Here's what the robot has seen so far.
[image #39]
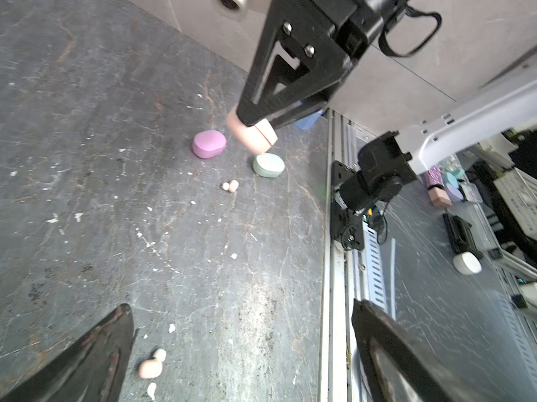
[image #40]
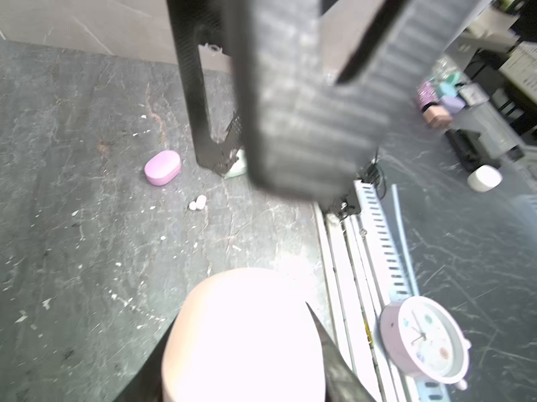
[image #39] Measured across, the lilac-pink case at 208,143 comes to 2.4 inches.
